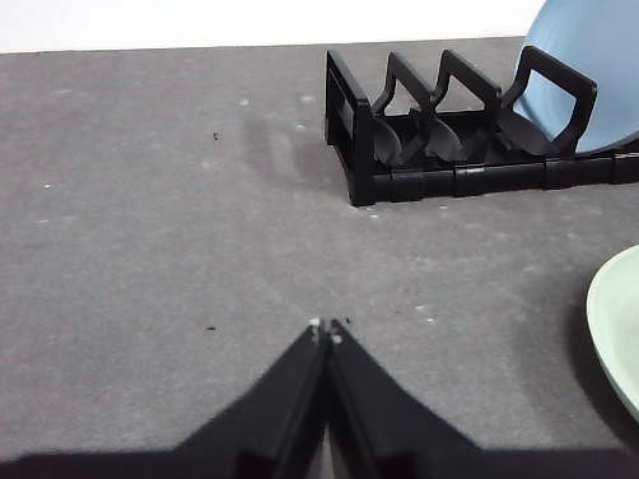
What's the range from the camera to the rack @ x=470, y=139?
47.7 cm
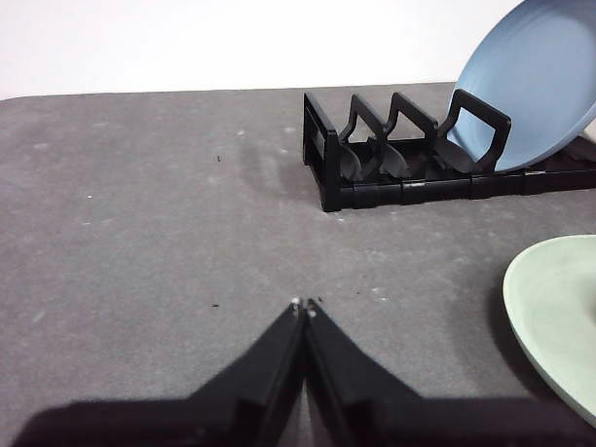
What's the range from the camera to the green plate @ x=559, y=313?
29.5 cm
